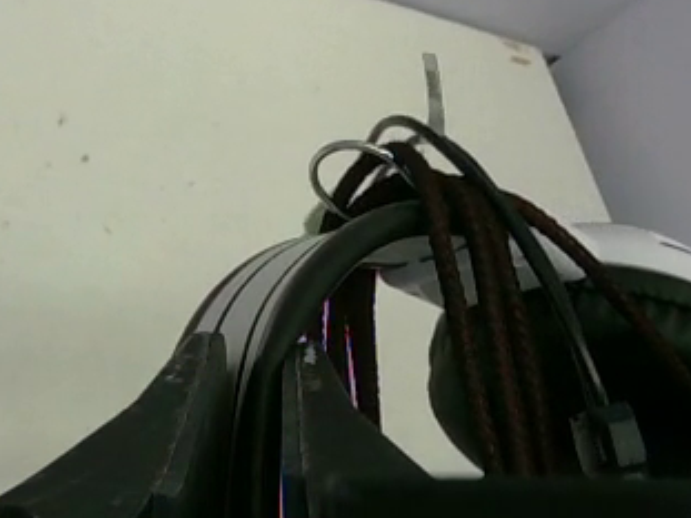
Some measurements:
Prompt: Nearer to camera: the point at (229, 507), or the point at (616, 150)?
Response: point at (229, 507)

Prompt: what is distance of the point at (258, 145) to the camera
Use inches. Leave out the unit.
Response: 23.3

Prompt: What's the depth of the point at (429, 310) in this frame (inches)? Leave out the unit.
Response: 24.5

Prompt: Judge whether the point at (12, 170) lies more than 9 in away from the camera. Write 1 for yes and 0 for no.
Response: 1

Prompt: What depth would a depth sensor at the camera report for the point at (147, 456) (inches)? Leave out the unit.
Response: 3.6

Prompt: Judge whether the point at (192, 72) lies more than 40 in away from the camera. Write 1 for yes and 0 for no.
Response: 0

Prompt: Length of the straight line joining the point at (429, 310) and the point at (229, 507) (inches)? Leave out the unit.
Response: 19.7

